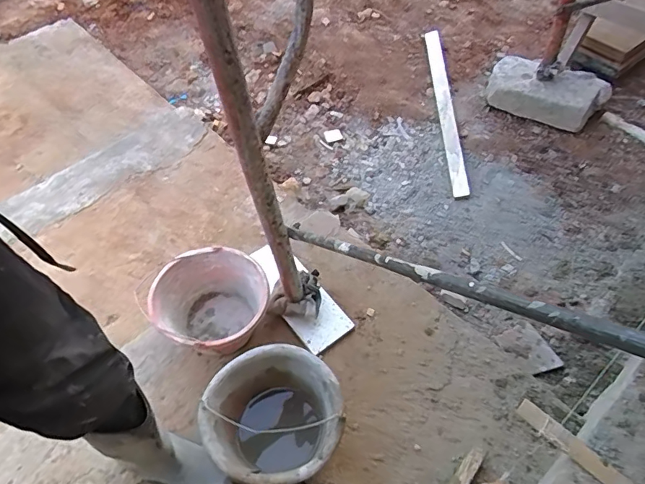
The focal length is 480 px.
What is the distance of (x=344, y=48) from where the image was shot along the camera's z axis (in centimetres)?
202.5

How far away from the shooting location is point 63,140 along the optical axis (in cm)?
187.3

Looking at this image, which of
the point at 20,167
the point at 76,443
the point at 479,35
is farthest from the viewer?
the point at 479,35

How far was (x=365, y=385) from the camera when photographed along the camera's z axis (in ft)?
3.510

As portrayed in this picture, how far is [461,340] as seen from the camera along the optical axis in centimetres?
110.8

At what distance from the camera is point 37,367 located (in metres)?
0.541

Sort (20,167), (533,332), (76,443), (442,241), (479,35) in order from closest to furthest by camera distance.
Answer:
(76,443) < (533,332) < (442,241) < (20,167) < (479,35)

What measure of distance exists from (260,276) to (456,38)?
1495 mm

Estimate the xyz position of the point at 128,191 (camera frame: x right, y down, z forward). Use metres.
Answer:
(-0.622, -0.162, 1.544)

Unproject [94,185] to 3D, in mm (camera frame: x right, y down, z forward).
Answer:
(-740, -184, 1561)

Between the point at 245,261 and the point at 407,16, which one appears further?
the point at 407,16

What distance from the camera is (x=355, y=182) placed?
170.3cm

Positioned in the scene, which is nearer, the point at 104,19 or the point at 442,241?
the point at 442,241

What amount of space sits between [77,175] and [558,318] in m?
1.573

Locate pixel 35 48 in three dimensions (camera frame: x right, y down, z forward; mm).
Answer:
(-1297, -878, 2174)

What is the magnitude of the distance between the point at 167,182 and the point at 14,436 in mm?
806

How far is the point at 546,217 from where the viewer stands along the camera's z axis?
1.474m

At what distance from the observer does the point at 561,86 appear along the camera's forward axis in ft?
5.130

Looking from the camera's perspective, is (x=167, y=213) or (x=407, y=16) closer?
(x=167, y=213)

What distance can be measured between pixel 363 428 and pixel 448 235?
70.0 cm

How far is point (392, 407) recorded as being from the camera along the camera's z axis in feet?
3.402

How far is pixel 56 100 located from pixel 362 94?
4.192 feet

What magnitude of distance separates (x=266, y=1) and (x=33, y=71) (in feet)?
3.584
